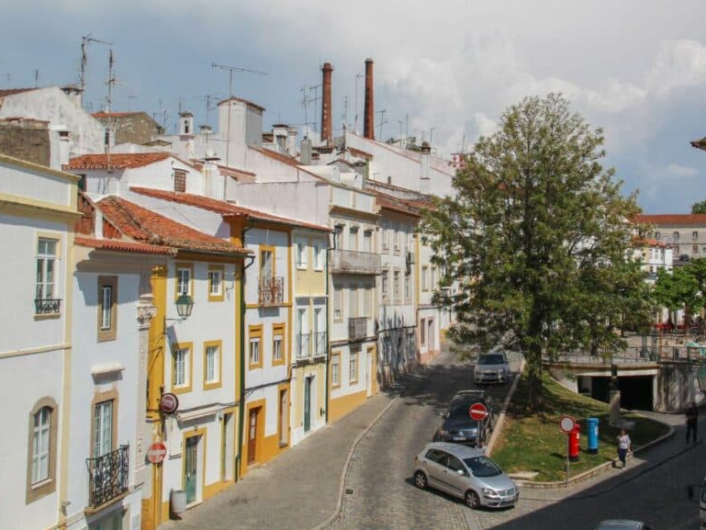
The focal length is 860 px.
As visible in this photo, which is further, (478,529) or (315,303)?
(315,303)

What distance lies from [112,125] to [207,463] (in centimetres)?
2795

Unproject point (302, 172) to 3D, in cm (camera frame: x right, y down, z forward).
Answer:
(-260, -477, 4410)

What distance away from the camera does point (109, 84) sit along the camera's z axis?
39.2m

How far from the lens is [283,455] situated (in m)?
33.2

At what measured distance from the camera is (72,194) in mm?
18032

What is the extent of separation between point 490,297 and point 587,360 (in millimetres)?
16731

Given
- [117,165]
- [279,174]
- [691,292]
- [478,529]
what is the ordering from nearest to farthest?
[478,529], [117,165], [279,174], [691,292]

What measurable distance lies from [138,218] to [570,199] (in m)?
18.3

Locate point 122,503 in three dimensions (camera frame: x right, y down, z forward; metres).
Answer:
(-5.47, 5.66, 20.30)

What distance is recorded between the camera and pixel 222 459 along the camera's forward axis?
1136 inches

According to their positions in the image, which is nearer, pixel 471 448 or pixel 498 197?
pixel 471 448

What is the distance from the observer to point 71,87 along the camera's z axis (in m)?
41.6

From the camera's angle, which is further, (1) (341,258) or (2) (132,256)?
(1) (341,258)

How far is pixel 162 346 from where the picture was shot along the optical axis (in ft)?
83.6

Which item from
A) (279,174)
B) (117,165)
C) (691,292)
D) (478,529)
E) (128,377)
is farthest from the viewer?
(691,292)

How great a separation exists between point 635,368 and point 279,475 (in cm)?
2809

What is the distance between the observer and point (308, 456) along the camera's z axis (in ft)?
108

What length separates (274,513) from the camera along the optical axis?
25898 millimetres

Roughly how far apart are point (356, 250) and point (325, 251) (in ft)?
12.4

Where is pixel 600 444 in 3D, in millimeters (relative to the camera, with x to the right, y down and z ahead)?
(10155, 7335, 35267)

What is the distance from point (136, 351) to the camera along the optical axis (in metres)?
21.0

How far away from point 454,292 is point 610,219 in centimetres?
2381
